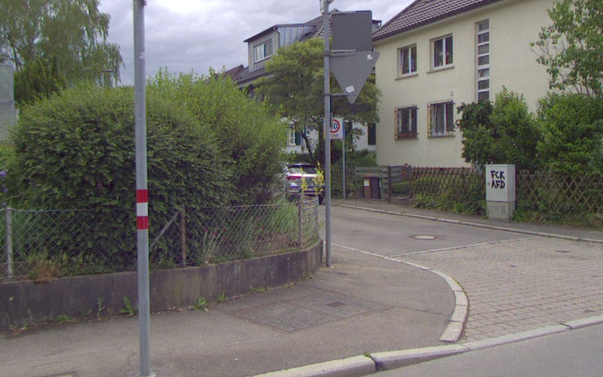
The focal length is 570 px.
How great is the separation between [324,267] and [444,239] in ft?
16.4

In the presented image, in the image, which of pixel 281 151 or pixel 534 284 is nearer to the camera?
pixel 281 151

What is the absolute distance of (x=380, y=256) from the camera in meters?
9.79

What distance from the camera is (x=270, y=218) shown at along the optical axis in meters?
8.01

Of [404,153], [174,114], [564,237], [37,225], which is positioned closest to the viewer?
[37,225]

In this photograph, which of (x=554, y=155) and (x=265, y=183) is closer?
(x=265, y=183)

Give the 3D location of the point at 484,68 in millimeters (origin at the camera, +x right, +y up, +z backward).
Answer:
(6927, 4382, -21846)

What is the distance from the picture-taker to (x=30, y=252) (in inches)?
207

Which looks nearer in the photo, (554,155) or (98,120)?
(98,120)

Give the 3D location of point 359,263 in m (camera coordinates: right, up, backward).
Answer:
(0.86, -1.08, -8.62)

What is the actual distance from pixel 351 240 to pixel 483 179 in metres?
6.10

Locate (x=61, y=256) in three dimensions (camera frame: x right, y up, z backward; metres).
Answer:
(-2.32, -0.63, -5.36)

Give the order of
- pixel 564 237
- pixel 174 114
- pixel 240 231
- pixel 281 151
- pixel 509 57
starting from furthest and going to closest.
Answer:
pixel 509 57
pixel 564 237
pixel 281 151
pixel 240 231
pixel 174 114

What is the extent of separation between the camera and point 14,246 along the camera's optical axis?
5.31 m

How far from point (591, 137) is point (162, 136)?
41.2 ft

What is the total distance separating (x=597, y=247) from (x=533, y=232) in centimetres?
189

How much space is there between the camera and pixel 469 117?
17942 millimetres

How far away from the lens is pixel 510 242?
471 inches

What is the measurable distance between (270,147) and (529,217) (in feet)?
33.5

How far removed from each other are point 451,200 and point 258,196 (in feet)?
38.2

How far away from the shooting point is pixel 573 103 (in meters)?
14.8

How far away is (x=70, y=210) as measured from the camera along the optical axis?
5385mm

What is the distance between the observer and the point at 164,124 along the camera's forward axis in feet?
19.7
